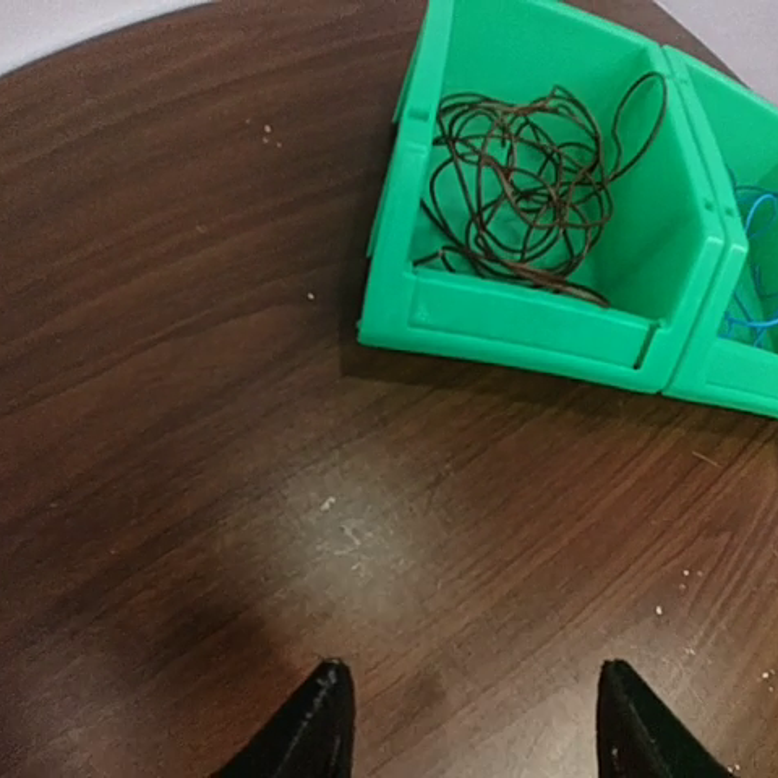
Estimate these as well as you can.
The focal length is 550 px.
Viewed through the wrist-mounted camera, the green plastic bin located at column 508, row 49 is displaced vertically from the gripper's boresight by 15.3 cm up.
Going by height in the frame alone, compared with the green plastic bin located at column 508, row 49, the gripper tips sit lower.
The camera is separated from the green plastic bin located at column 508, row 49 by 23.3 cm.
